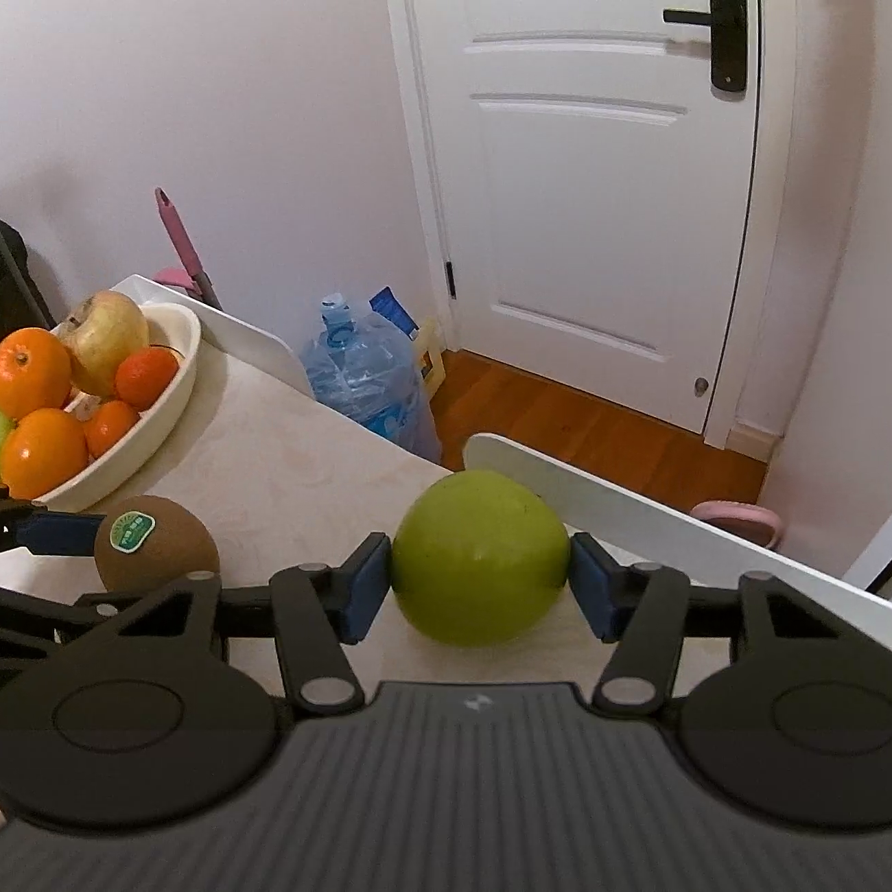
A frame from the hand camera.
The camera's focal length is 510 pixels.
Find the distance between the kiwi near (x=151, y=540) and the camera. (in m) Around 0.150 meters
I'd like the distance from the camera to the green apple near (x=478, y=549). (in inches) Around 4.7 inches
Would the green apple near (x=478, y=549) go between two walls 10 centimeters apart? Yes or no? Yes
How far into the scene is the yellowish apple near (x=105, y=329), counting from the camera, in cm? Around 25.8 centimeters
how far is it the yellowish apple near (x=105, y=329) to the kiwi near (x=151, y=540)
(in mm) Around 190 millimeters
